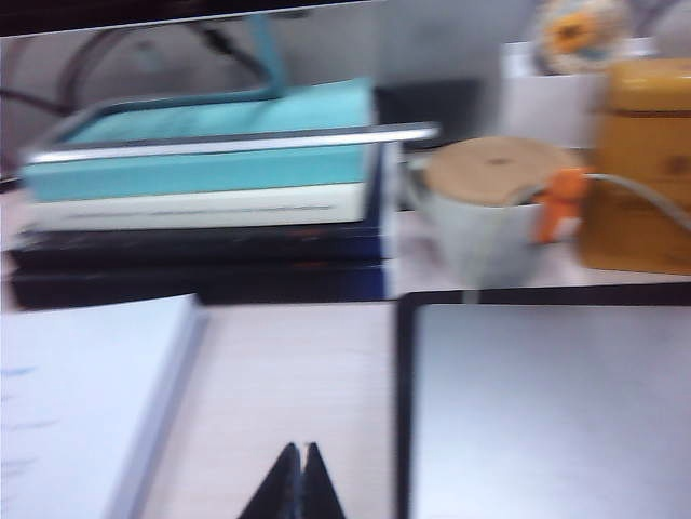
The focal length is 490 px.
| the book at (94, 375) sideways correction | 143 millimetres left. |
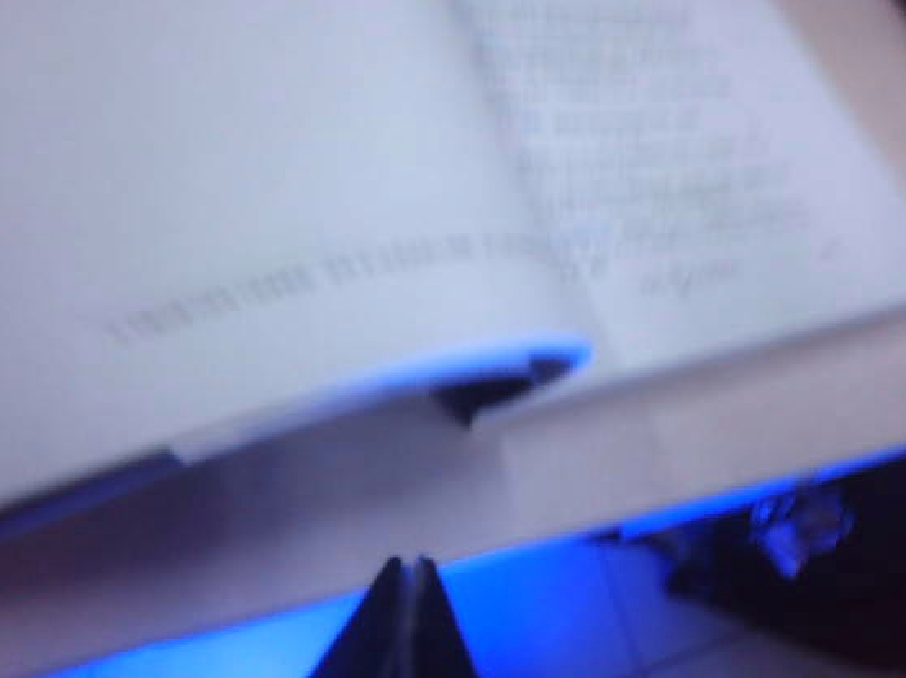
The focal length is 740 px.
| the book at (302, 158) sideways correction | 26 millimetres left. |
